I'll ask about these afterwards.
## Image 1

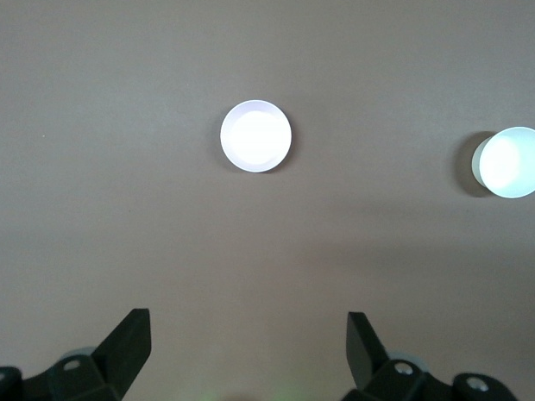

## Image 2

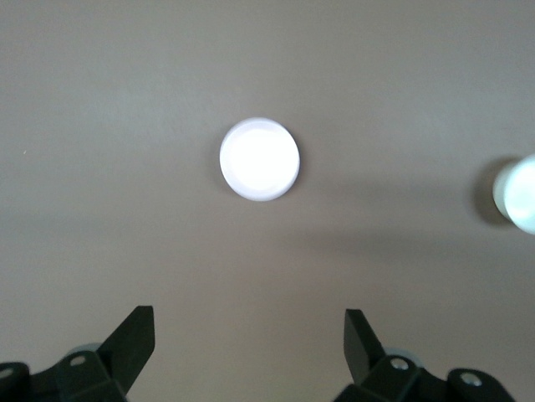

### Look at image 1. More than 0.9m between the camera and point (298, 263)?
No

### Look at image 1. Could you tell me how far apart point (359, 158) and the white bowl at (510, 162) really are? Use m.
0.258m

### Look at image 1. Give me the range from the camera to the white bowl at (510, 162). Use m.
0.576m

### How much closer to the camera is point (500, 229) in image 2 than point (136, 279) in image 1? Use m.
0.107m

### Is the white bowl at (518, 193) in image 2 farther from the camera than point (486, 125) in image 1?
No

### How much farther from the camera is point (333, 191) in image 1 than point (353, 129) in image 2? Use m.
0.094m

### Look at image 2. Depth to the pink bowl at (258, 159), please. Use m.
0.522m

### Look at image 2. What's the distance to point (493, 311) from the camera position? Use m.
0.567m

